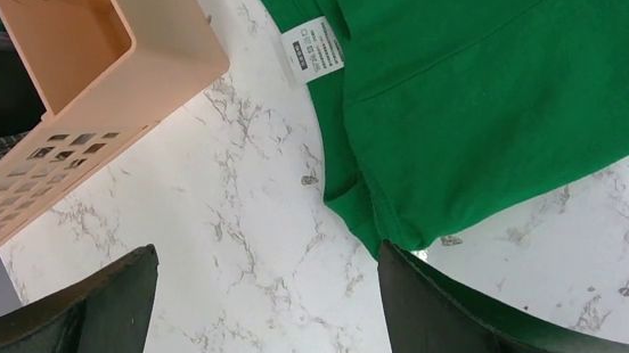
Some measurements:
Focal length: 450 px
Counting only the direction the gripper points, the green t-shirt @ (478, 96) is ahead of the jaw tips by 9.5 centimeters.
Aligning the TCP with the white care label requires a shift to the right.
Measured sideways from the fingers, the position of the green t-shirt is 10.2 centimeters to the right.
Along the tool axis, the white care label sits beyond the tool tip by 14.2 centimeters.
